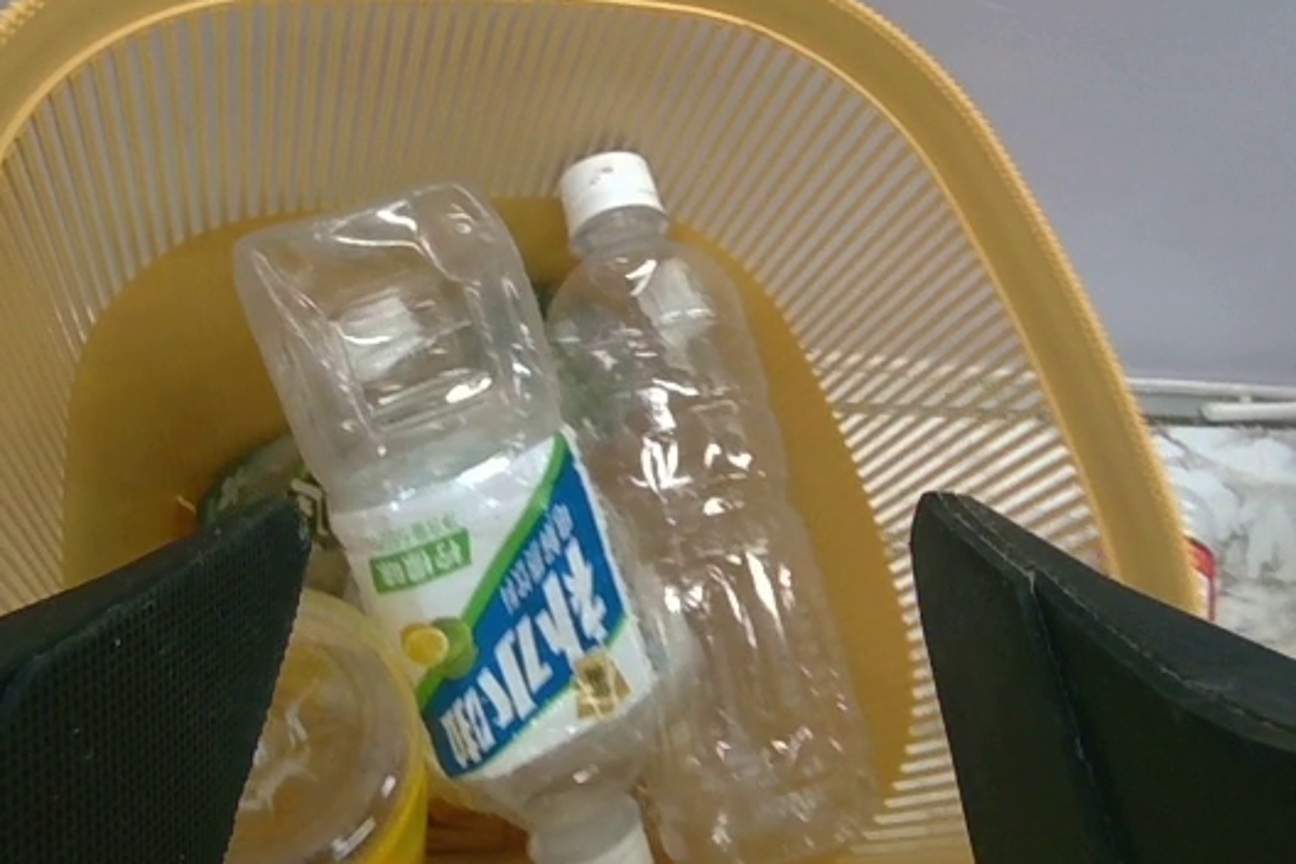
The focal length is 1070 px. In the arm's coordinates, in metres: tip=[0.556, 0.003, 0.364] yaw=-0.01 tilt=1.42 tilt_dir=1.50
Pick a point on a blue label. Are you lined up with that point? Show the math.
Blue label: pixel (551, 602)
Where the gripper would land if lowered vertically: (450, 710)
Error right in the image ≈ 0.019 m
Error up in the image ≈ 0.023 m
Image right, in the arm's axes = (cos(yaw), sin(yaw)) = (cos(-0.01), sin(-0.01)) = (1.000, -0.010)
Image up, in the arm's axes = (-sin(yaw), cos(yaw)) = (0.010, 1.000)
Move = error right × image right + error up × image up = 0.019 × (1.000, -0.010) + 0.023 × (0.010, 1.000) = (0.019, 0.023) m
Goal = tip + move = (0.556, 0.003) + (0.019, 0.023) = (0.575, 0.026) m
Distance to move = √(0.019² + 0.023²) = 0.030 m
Lined up (within 0.02 m)? 0.030 ≥ 0.02, so no
